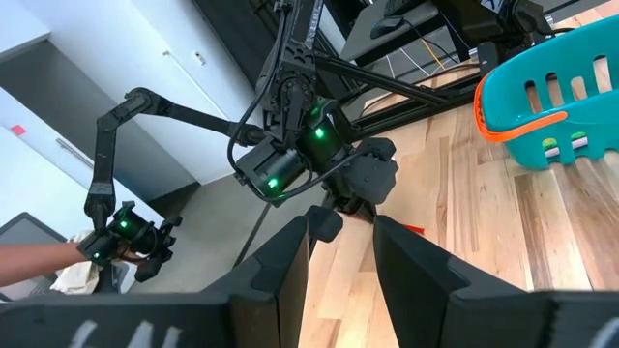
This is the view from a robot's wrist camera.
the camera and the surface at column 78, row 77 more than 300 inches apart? No.
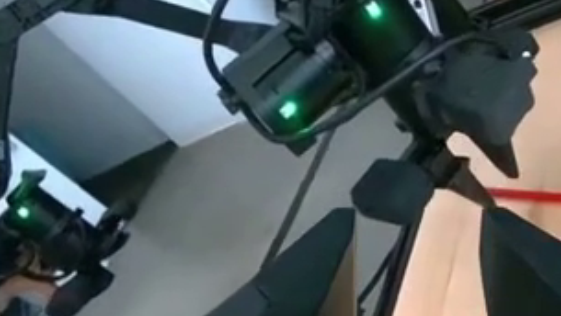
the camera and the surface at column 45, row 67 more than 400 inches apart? No.
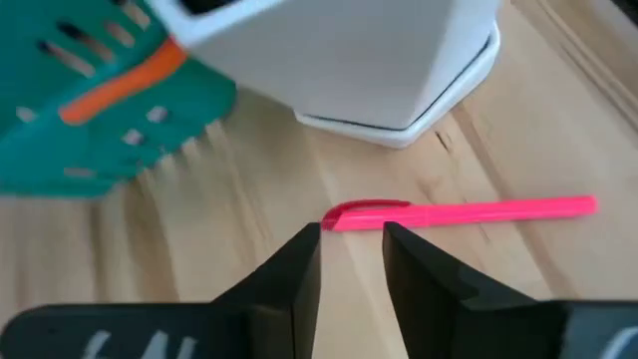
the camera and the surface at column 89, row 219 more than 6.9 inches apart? Yes.
